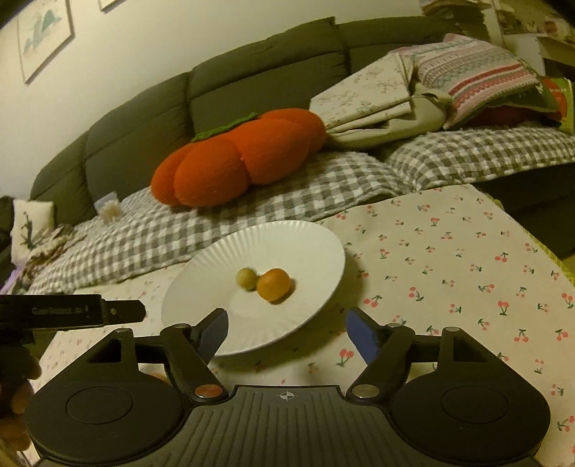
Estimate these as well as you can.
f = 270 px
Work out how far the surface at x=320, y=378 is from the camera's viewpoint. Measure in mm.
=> Around 196 mm.
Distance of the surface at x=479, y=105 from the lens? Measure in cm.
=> Maybe 37.9 cm.
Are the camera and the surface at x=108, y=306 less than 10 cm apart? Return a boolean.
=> False
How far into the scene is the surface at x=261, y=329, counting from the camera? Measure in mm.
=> Close to 244 mm.
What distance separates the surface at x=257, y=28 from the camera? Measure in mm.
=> Depth: 819 mm.
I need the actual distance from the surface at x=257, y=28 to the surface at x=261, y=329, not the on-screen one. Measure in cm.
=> Best guess: 113.6 cm.
